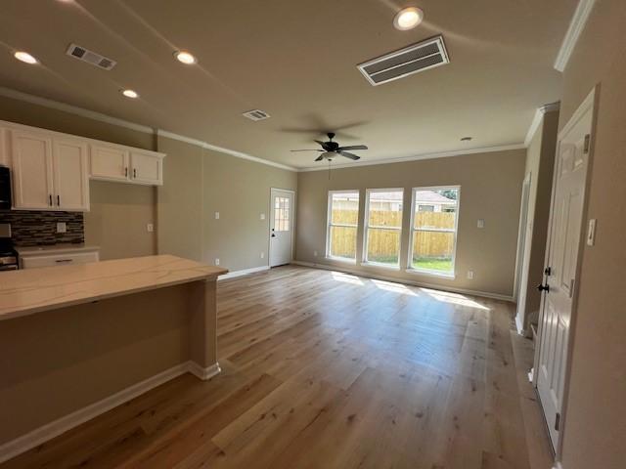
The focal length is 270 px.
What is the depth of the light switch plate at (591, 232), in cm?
131.7
